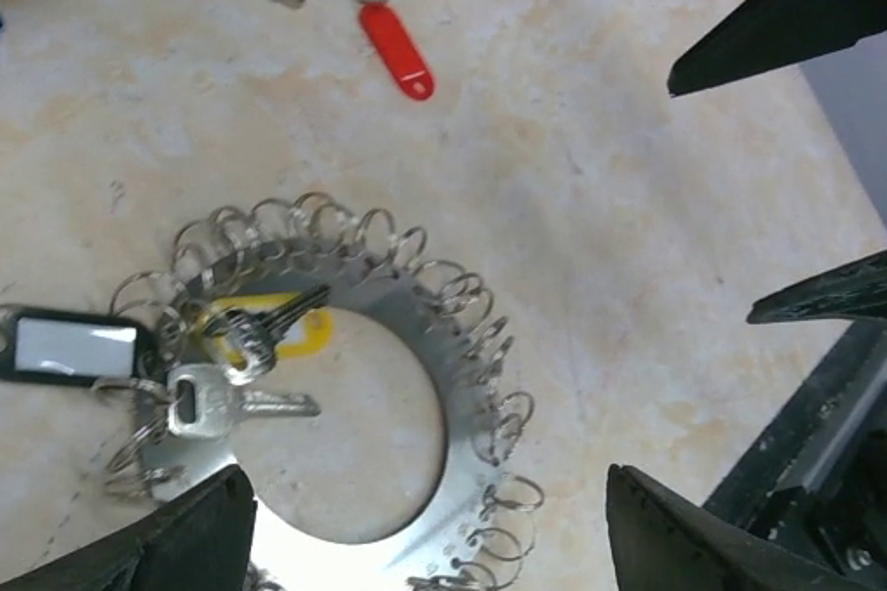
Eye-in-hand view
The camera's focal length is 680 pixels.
Prompt: If the red tag at (392, 42) and the silver key at (206, 408) were both pushed leftward across the camera's view, which of the silver key at (206, 408) or the red tag at (392, 42) would be in the lead?
Response: the silver key

Prompt: Which side of centre, left or right, is the only one the silver key at (206, 408) is present in?
Response: left

Prompt: To hide the black plastic key tag at (25, 344), which half of the photo should you cover, the right or left?
Response: left

Prompt: Which would survive longer if the image were gradually cropped from the right: the red tag at (392, 42) or the black plastic key tag at (25, 344)?
Response: the black plastic key tag

